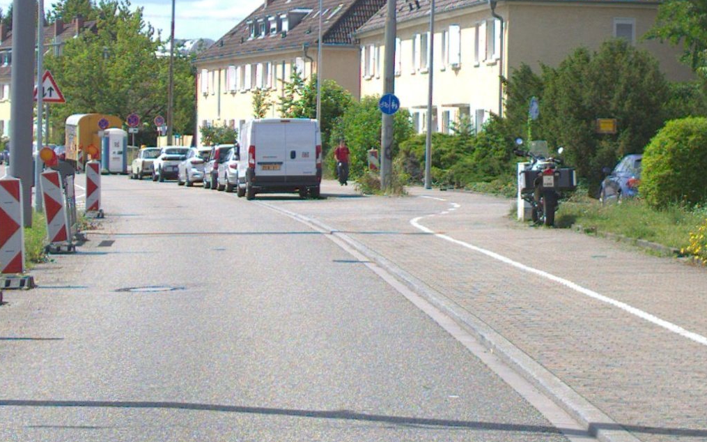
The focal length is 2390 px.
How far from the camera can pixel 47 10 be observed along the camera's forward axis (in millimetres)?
41849

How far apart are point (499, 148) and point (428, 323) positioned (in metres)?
54.0

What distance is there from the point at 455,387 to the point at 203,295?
27.3ft

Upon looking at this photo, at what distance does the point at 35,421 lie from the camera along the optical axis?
1301 centimetres

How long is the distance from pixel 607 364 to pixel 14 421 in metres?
5.09

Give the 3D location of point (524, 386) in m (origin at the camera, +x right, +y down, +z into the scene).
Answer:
(1.08, 1.04, 15.10)

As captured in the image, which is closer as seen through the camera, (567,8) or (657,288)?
(657,288)

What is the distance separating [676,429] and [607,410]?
2.65 ft

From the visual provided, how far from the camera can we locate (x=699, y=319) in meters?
20.3

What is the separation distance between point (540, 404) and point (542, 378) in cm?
155

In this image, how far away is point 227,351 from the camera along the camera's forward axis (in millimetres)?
17121

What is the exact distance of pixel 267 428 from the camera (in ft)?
41.2

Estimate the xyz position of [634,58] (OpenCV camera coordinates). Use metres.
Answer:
(7.80, -4.47, 66.29)

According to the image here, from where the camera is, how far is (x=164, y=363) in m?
16.1

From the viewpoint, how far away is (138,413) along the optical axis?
1311 centimetres

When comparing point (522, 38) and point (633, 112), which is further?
point (522, 38)

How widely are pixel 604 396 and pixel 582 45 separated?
63198 millimetres

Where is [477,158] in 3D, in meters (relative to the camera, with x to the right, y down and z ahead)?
(3.83, -1.91, 73.58)

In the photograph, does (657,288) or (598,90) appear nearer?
(657,288)

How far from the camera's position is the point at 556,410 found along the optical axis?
540 inches

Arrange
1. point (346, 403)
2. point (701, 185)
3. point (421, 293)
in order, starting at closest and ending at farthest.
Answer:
point (346, 403) → point (421, 293) → point (701, 185)

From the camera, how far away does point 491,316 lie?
20.2 metres

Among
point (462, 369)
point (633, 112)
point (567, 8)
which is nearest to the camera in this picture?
point (462, 369)
